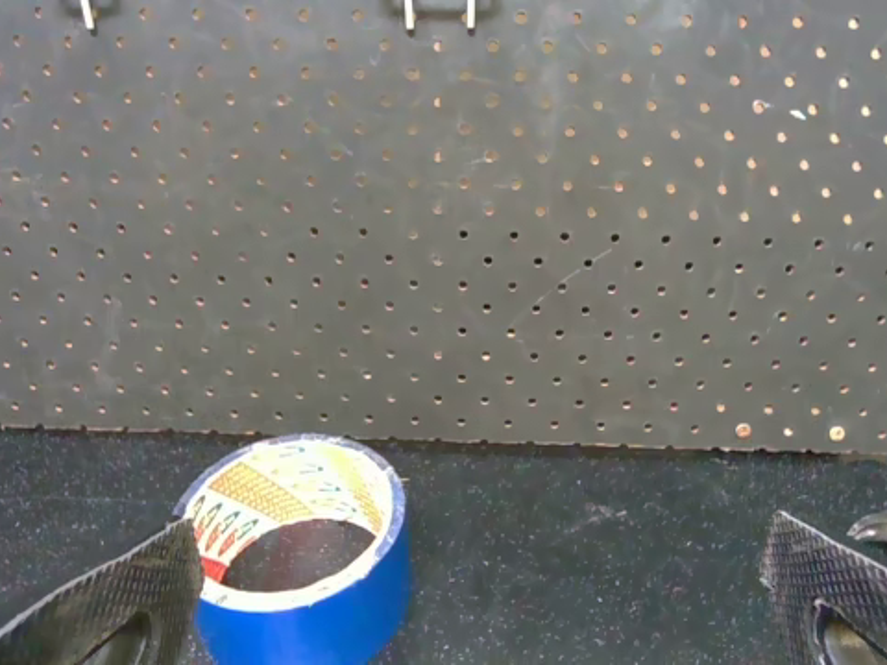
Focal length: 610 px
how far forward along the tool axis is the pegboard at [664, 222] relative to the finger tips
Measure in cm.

21.7

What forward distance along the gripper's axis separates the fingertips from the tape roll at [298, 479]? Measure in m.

0.135

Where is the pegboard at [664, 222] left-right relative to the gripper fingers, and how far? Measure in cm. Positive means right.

8.5

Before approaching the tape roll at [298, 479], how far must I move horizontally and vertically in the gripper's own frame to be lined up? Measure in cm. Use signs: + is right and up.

(-8.6, -11.1)

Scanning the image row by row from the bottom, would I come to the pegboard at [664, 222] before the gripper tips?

no

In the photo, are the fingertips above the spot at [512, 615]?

yes

